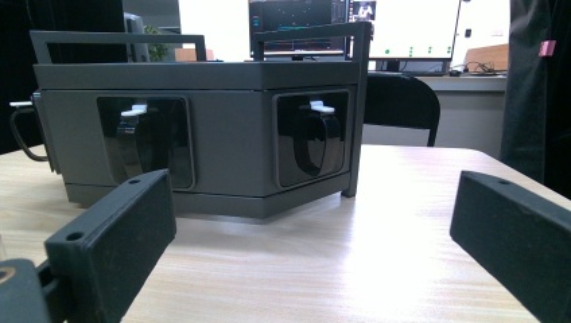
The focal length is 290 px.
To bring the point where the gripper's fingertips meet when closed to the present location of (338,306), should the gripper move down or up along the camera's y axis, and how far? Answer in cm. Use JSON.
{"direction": "down", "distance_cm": 8.4}

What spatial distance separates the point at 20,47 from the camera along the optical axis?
1.254 meters

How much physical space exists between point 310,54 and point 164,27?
403.2 centimetres

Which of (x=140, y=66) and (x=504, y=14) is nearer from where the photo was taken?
(x=140, y=66)

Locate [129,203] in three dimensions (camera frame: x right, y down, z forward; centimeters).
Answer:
(-3.8, 1.0, 7.1)

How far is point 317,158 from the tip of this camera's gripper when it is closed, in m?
0.156

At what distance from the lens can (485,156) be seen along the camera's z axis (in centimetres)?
52.8

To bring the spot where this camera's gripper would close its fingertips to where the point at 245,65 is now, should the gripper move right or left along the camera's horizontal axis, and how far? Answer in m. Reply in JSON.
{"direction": "left", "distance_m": 0.038}

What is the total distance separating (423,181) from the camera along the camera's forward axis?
403mm

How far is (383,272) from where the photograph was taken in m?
0.218

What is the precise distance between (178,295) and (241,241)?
0.075 meters

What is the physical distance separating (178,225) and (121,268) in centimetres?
22.8

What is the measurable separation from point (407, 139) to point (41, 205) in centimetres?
126.1

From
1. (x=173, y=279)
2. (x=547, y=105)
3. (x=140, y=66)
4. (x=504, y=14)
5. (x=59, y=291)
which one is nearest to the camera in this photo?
(x=59, y=291)

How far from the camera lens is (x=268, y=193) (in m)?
0.256

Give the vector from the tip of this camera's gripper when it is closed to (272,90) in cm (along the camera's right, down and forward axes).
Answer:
(-1.8, -6.5, 11.8)

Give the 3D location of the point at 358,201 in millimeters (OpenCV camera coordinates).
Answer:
(87, 45, 342)

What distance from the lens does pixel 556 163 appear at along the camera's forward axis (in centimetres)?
114.7

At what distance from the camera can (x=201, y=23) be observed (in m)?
4.255

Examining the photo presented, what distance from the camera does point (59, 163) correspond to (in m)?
0.298

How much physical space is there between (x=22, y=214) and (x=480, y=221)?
396 millimetres

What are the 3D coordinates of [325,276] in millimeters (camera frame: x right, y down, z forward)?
(30, 84, 214)

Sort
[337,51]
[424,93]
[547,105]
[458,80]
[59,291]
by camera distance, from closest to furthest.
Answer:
1. [59,291]
2. [424,93]
3. [547,105]
4. [458,80]
5. [337,51]

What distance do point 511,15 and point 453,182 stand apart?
1236mm

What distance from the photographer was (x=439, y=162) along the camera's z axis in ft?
1.622

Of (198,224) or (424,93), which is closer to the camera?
(198,224)

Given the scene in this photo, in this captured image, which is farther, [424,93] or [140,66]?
[424,93]
